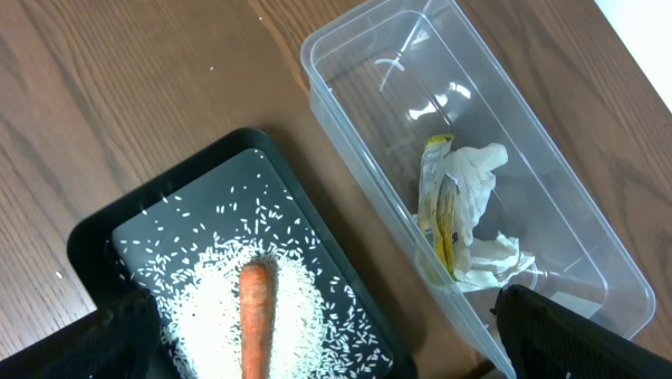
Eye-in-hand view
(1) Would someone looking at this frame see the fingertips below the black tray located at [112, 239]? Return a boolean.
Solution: True.
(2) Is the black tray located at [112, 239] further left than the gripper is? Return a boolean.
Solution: true
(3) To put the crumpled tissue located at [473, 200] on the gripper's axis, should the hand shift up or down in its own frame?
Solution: It's down.
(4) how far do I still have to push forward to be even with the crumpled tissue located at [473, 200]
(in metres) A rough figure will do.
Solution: Still 0.20 metres.
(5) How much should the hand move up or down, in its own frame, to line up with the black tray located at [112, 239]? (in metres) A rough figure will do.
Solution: Go 0.12 metres down.
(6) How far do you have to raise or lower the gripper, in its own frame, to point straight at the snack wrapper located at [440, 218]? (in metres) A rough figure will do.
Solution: It's 0.09 metres down in the gripper's frame.
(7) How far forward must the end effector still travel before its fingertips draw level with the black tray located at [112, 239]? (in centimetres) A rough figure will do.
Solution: Estimated 20 centimetres.
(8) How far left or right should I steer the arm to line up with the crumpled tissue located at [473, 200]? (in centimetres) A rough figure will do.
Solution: Close to 13 centimetres to the right.
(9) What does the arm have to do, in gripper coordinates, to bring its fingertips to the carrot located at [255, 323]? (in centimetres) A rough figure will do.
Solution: Go 6 centimetres to the left, 18 centimetres down and 16 centimetres forward.
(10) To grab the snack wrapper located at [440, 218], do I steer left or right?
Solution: Right, I think.
